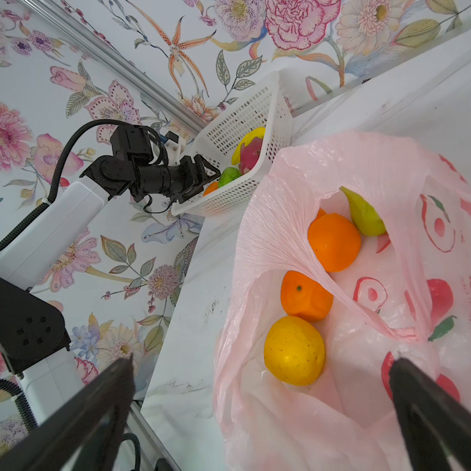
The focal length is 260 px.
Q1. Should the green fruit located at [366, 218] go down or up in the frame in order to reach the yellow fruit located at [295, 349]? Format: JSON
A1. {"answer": "down"}

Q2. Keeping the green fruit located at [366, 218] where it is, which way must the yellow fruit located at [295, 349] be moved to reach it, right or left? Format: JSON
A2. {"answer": "right"}

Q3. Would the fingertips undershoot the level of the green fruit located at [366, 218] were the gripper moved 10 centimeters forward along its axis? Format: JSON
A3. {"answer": true}

